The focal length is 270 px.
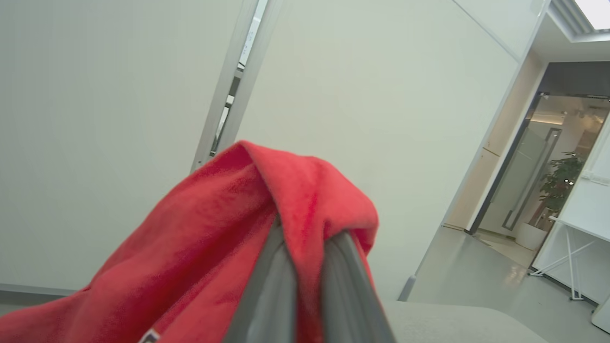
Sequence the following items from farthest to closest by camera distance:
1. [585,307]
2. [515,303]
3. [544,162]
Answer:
[544,162]
[585,307]
[515,303]

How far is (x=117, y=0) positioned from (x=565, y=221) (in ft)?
12.472

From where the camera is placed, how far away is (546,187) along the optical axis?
3668 mm

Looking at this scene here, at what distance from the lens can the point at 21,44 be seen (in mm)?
487

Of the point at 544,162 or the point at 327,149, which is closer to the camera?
the point at 327,149

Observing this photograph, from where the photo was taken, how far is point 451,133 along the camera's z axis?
101.9cm

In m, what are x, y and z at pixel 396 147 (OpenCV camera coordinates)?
(0.317, -0.085, 0.935)

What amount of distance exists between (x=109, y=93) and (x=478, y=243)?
405.4 centimetres

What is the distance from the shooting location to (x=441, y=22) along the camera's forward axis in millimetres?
851

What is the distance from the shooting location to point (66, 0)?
0.493 metres

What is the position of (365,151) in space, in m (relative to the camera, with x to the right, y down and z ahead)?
(0.202, -0.065, 0.894)

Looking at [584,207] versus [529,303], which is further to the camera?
[584,207]

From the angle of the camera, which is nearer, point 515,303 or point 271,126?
point 271,126

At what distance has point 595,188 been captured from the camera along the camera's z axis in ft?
8.145

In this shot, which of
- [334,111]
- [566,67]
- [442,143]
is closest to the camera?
[334,111]

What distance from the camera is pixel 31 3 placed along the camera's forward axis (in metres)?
0.472

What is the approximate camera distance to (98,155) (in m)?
0.606

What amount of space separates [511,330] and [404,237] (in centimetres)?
43.9

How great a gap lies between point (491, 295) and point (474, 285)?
0.413ft

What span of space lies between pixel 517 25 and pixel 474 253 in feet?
8.965

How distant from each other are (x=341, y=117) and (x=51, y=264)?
867 mm

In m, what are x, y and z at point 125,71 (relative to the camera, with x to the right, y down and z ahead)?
(-0.403, -0.225, 0.575)

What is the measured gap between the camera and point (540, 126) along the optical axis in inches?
140.36
